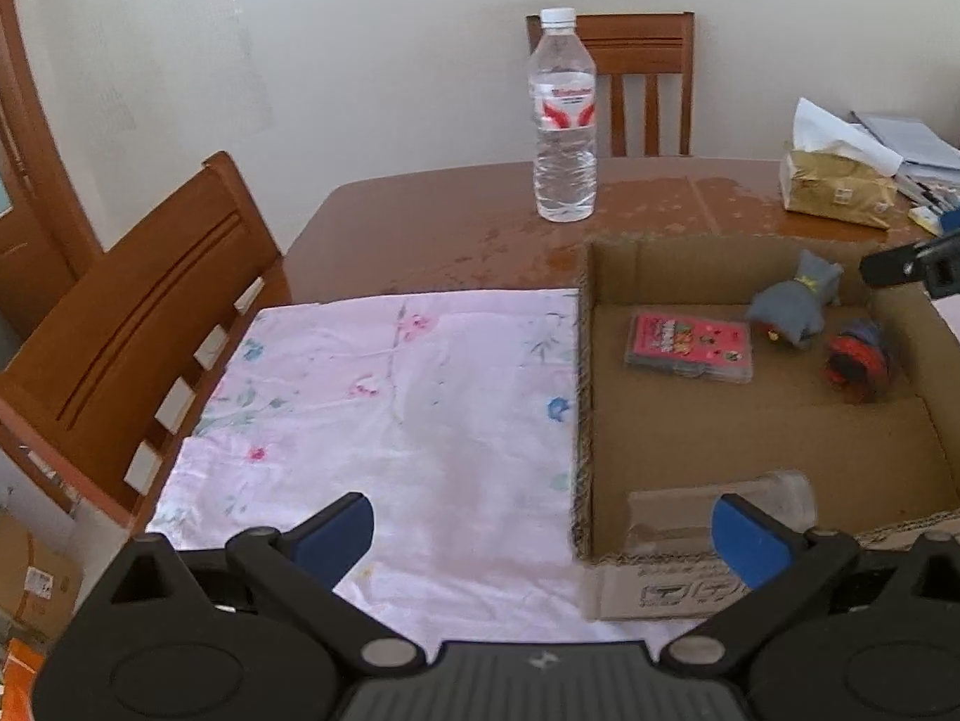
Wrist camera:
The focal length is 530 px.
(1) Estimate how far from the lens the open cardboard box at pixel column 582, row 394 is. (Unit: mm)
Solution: It's about 258 millimeters away.
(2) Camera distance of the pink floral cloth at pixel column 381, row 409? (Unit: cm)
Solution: 35.5 centimeters, roughly.
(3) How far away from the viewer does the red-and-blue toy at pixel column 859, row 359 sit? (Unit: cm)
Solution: Somewhere near 29.5 centimeters.
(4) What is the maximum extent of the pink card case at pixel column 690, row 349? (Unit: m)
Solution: 0.085 meters.
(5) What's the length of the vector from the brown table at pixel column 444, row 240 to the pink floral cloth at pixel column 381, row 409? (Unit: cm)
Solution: Just about 23.3 centimeters.
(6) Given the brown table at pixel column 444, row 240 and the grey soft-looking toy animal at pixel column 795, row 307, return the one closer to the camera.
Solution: The grey soft-looking toy animal is closer to the camera.
